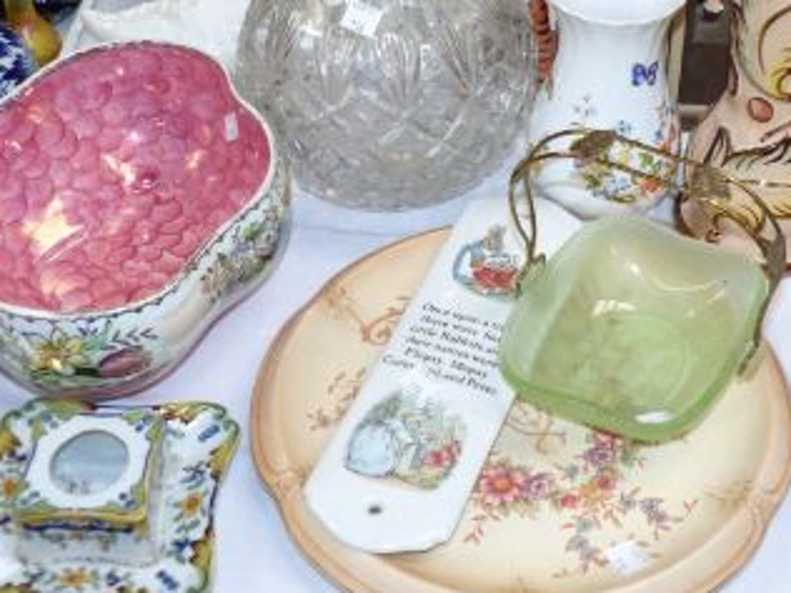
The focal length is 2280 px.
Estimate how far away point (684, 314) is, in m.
1.215
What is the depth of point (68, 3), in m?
1.462
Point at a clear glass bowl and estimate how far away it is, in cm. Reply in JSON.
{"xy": [389, 58], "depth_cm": 127.1}
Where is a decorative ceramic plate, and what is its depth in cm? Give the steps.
Position in the image: (531, 486)
Opposite edges: (256, 411), (757, 546)
Span in the image = √((757 - 256)² + (546 - 411)²) = 519 px
Actual span ≈ 25.7 cm
Distance from the camera = focal length · actual span / span in the image = 2280 · 25.7 / 519 = 112.9 cm
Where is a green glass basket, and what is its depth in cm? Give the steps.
Position in the image: (639, 304)
Opposite edges: (549, 411), (737, 183)
Span in the image = √((737 - 549)² + (411 - 183)²) = 296 px
Actual span ≈ 15.6 cm
Distance from the camera = focal length · actual span / span in the image = 2280 · 15.6 / 296 = 120.2 cm
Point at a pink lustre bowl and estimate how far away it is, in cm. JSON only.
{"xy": [108, 216], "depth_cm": 130.9}
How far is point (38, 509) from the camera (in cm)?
109.0
